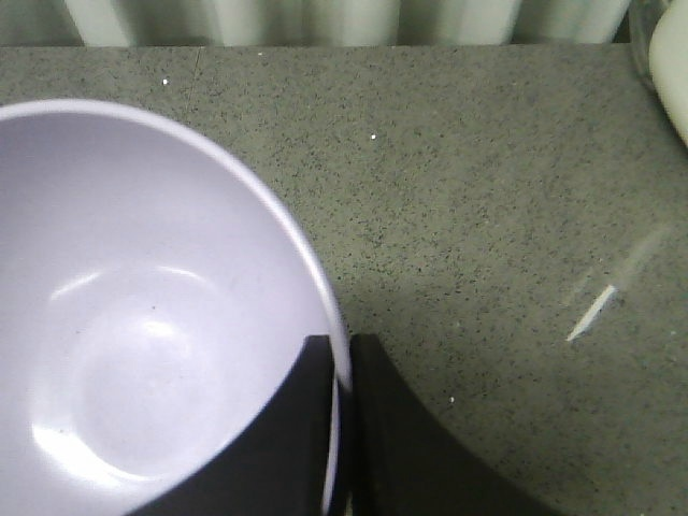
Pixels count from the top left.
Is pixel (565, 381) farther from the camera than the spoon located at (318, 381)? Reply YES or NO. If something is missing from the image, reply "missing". missing
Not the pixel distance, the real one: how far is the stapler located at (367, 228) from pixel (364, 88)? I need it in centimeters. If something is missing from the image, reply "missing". missing
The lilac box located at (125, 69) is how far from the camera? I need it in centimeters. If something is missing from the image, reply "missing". missing
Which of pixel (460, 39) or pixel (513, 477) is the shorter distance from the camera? pixel (513, 477)
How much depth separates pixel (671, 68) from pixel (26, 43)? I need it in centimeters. 11.0 centimeters
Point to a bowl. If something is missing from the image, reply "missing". (141, 323)
